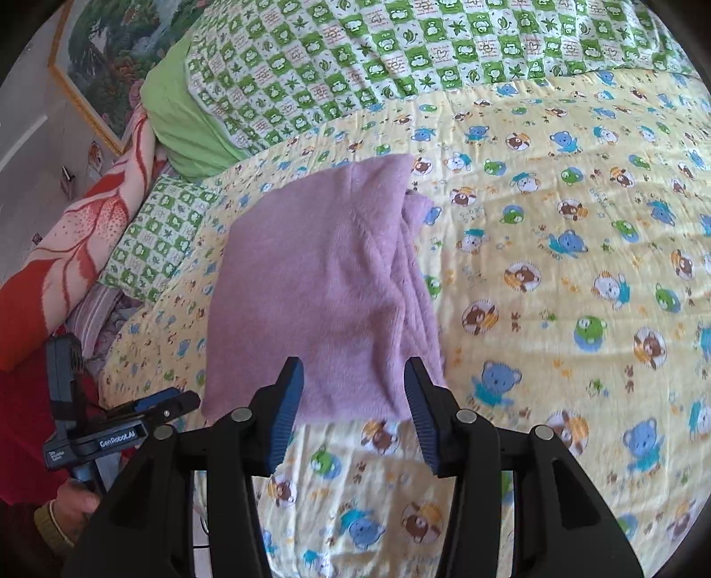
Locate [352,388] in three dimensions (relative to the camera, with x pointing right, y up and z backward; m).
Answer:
(0.000, -0.061, -0.169)

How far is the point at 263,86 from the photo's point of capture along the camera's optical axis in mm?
394

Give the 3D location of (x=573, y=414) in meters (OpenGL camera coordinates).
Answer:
(0.129, -0.071, -0.109)

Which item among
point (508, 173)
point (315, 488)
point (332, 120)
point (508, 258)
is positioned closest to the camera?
point (315, 488)

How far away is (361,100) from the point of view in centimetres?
40.8

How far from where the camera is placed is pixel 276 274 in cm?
23.3

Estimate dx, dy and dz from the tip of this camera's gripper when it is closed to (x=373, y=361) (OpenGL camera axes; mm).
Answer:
(12, -6, -38)

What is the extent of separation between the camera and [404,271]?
0.640ft

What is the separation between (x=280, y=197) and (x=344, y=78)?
0.270 meters

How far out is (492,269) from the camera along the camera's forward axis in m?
0.208

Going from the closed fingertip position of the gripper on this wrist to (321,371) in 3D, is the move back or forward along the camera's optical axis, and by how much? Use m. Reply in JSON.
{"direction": "forward", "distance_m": 0.051}

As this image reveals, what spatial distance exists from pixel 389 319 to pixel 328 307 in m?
0.047

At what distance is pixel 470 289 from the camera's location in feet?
0.696

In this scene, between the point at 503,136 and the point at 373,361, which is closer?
the point at 373,361

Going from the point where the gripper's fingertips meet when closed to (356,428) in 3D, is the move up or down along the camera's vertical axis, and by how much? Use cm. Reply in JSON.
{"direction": "down", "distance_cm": 6.6}

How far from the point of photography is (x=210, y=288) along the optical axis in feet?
1.385

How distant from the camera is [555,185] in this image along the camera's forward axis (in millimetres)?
202

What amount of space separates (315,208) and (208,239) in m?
0.370

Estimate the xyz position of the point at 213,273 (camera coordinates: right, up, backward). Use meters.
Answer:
(-0.249, 0.036, -0.442)

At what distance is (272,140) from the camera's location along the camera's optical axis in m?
0.525

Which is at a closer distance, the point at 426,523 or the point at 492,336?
the point at 426,523

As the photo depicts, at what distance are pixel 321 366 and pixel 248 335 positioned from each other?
0.270 feet

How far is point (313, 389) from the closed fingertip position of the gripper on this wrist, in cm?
6.6

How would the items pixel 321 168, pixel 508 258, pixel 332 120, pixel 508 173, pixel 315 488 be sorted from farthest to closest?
1. pixel 332 120
2. pixel 321 168
3. pixel 508 173
4. pixel 508 258
5. pixel 315 488

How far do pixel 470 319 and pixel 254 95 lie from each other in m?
0.543

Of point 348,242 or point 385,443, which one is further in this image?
point 348,242

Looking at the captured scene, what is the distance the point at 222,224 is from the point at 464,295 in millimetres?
480
